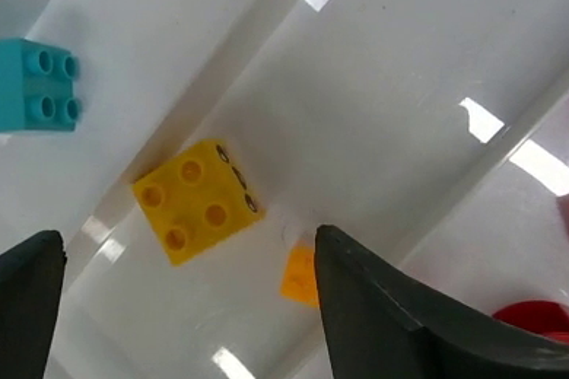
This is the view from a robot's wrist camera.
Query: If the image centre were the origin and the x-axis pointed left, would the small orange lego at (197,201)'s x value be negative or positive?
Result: Positive
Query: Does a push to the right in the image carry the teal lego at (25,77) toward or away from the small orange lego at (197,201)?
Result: Toward
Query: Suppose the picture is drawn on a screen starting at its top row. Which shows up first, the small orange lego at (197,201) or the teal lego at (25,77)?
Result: The teal lego
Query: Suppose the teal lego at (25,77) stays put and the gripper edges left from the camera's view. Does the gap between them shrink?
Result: Yes
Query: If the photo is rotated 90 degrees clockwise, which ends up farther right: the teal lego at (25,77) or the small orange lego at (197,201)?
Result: The teal lego
